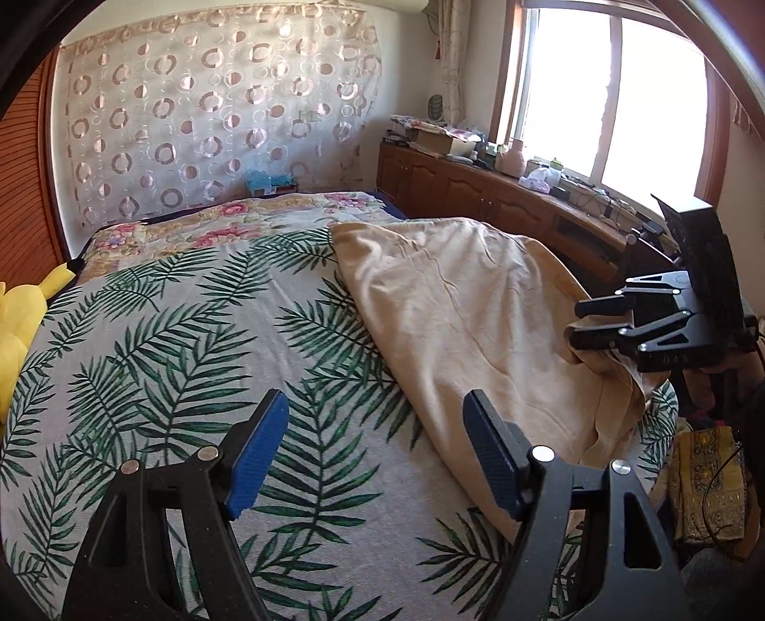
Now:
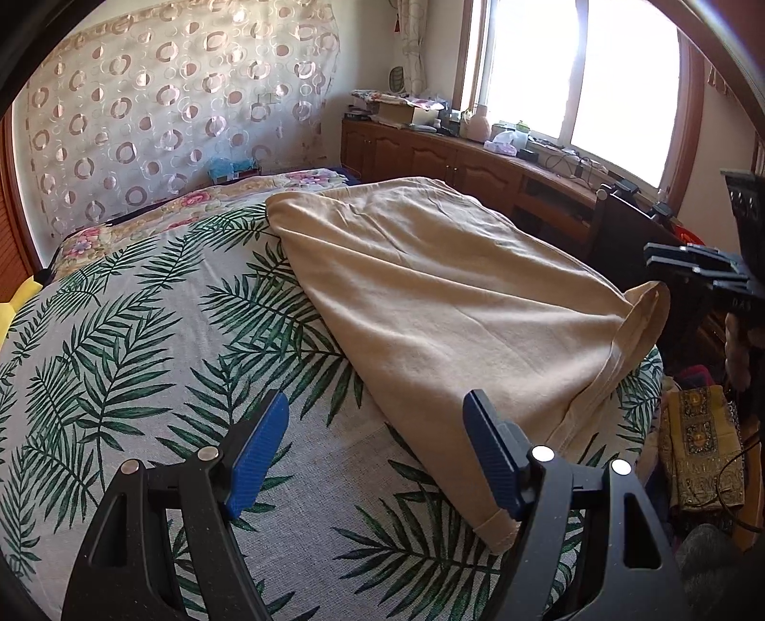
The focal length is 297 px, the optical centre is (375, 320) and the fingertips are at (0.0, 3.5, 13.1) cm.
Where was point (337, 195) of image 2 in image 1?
[399, 229]
